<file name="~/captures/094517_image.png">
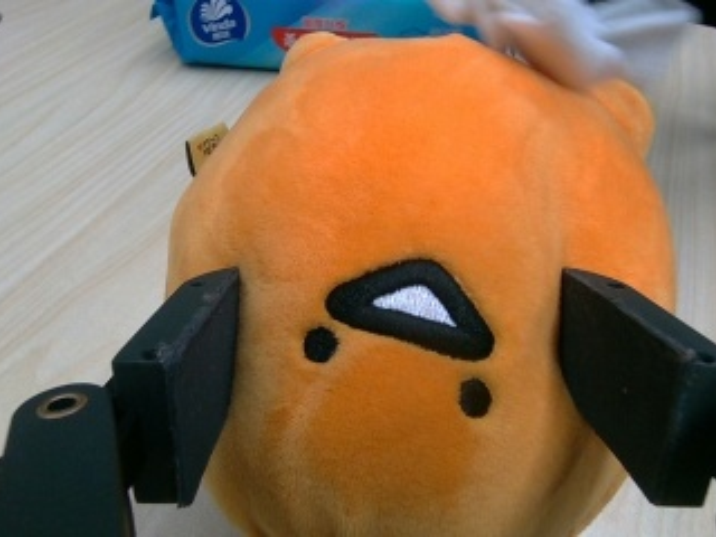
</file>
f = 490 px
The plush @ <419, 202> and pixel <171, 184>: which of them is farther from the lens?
pixel <171, 184>
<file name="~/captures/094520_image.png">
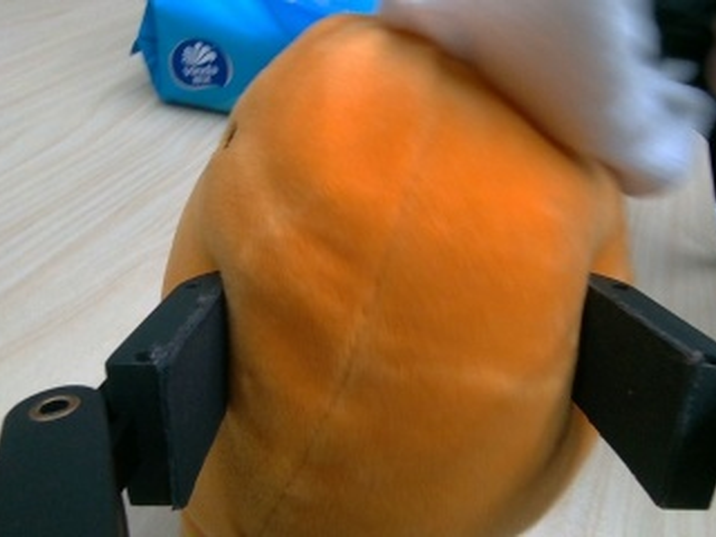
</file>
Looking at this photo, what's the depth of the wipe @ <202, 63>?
around 27.1 centimetres
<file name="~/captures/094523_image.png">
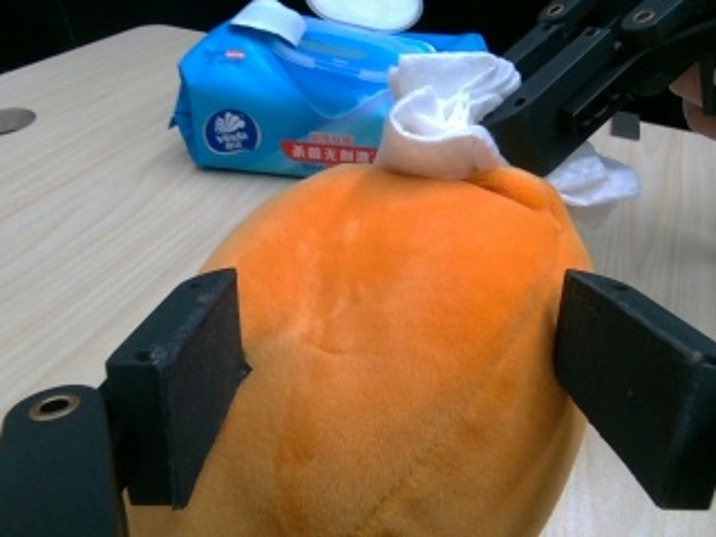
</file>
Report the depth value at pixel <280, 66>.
around 28.3 centimetres
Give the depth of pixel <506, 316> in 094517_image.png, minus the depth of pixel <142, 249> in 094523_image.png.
-17.8 centimetres
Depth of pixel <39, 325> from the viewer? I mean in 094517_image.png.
around 17.6 centimetres
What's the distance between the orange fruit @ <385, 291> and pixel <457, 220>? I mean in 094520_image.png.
around 1.5 centimetres
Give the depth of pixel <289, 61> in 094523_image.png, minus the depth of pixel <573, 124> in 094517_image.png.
18.7 centimetres
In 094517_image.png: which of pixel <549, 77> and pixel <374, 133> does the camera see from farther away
pixel <549, 77>
